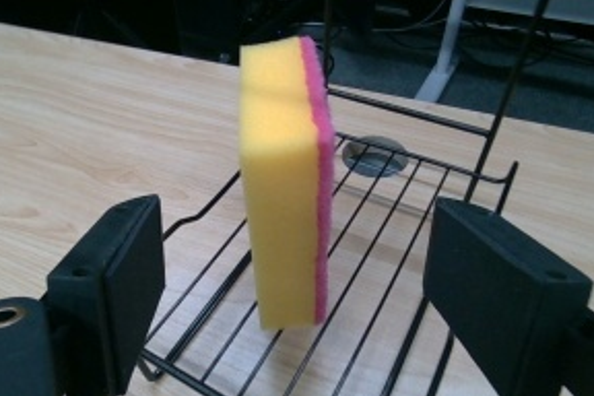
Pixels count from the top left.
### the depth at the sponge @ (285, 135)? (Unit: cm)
13.7 cm.

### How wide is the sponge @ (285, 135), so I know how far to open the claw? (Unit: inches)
1.1 in.

